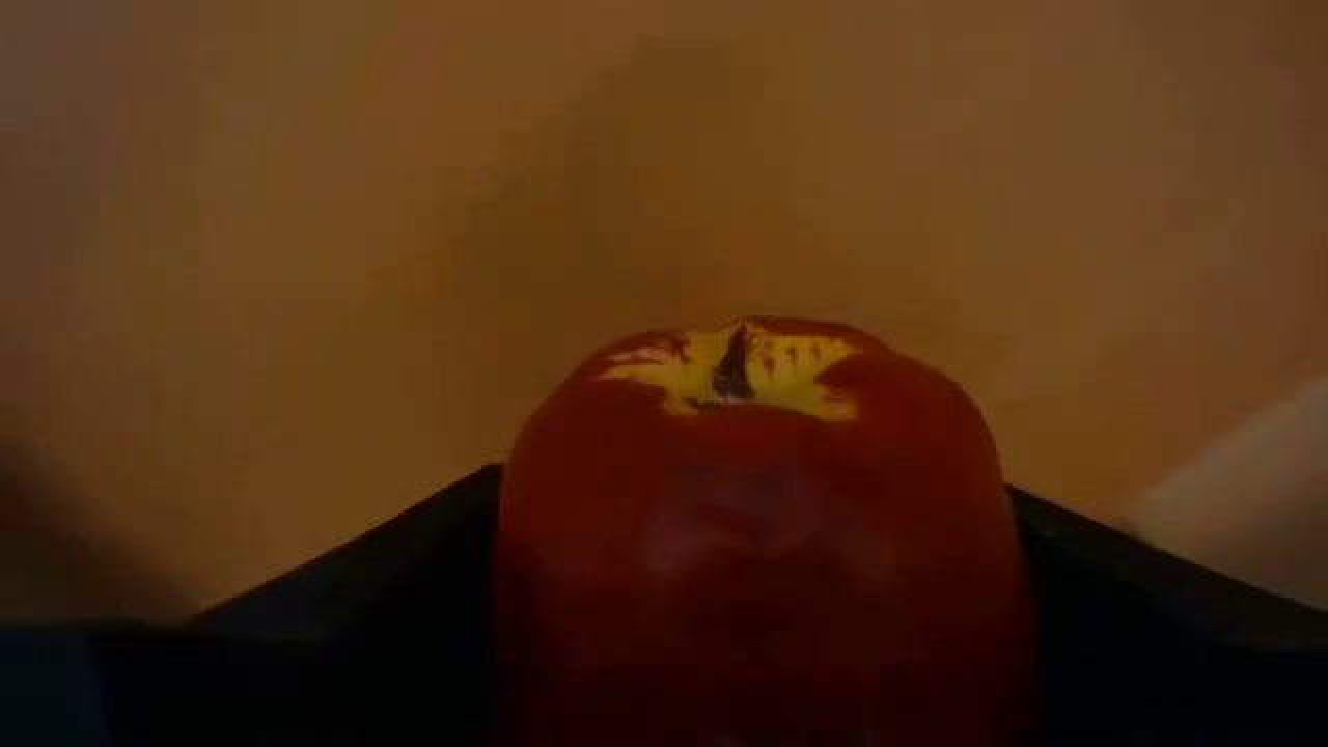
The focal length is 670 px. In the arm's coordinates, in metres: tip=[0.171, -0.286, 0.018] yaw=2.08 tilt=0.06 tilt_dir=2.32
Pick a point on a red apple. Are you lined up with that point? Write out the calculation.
Red apple: pixel (758, 542)
Spot straight below the gripper: (730, 496)
Gap right in the picture ≈ -0.003 m
Gap up in the picture ≈ 0.017 m (measured in the arm's xy plane; from this camera angle, the point appears below the landing spot)
Picture right, in the arm's axes = (cos(yaw), sin(yaw)) = (cos(2.08), sin(2.08)) = (-0.487, 0.873)
Picture up, in the arm's axes = (-sin(yaw), cos(yaw)) = (-0.873, -0.487)
Move = gap right × picture right + gap up × picture up = -0.003 × (-0.487, 0.873) + 0.017 × (-0.873, -0.487) = (-0.013, -0.011) m
Goal = tip + move = (0.171, -0.286) + (-0.013, -0.011) = (0.158, -0.297) m
Length of the move = √((-0.013)² + (-0.011)²) = 0.017 m
Lined up (within 0.02 m)? 0.017 < 0.02, so yes
